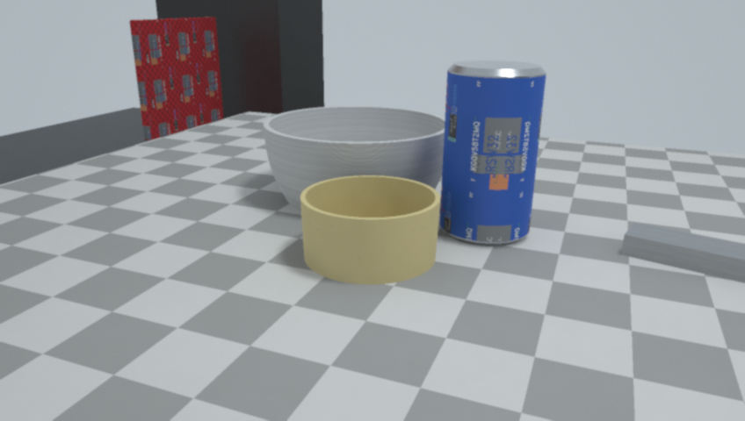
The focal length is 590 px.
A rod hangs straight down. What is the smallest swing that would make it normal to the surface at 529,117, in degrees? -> 90 degrees
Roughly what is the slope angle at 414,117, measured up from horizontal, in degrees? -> 89 degrees
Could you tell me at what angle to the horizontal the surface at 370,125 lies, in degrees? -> 84 degrees
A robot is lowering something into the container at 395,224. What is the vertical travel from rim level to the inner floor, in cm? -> 3.4 cm
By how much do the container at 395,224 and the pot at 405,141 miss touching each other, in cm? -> 1.0 cm
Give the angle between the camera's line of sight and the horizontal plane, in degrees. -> 20 degrees
